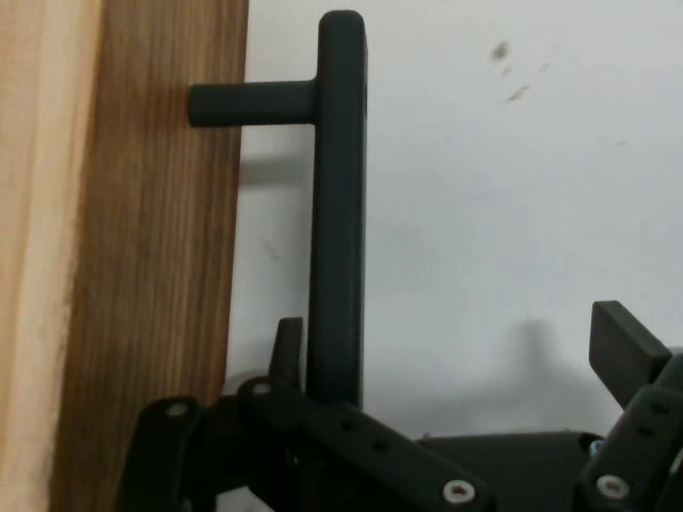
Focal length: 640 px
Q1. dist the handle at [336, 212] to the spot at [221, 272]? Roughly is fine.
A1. Roughly 78 mm in a straight line.

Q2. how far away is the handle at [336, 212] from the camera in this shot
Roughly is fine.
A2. The handle at [336, 212] sits about 174 mm away.

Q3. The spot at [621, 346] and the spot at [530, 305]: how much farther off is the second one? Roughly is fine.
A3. The gap is 66 mm.

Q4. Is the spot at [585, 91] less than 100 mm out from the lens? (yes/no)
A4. No

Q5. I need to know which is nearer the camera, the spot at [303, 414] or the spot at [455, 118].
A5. the spot at [303, 414]

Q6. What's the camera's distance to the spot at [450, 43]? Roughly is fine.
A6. The depth is 259 mm.

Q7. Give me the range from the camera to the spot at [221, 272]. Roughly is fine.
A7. I'd say 236 mm.

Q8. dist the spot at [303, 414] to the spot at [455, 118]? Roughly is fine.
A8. ~161 mm

